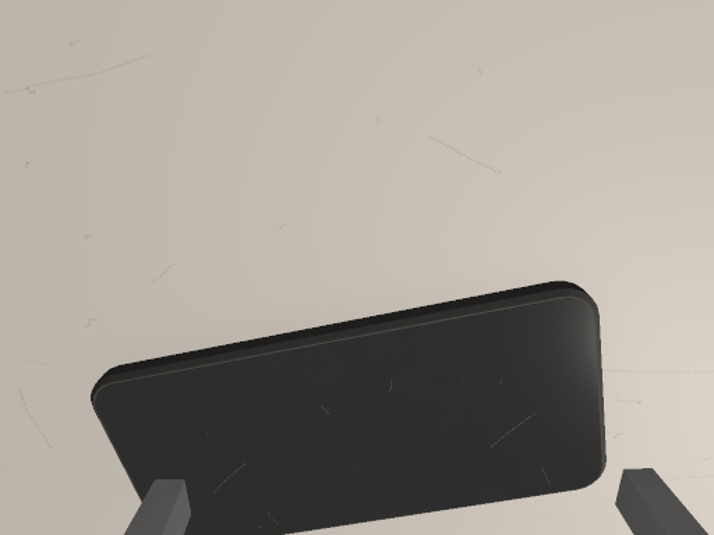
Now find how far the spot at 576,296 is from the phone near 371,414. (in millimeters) About 63 millimetres
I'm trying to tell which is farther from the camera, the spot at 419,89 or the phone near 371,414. The phone near 371,414
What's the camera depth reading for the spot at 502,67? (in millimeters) About 111 millimetres
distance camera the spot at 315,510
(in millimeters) About 151 millimetres
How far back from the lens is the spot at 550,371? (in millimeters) About 131 millimetres
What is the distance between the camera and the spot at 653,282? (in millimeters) About 130 millimetres
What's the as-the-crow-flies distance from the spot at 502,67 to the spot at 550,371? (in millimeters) About 78 millimetres
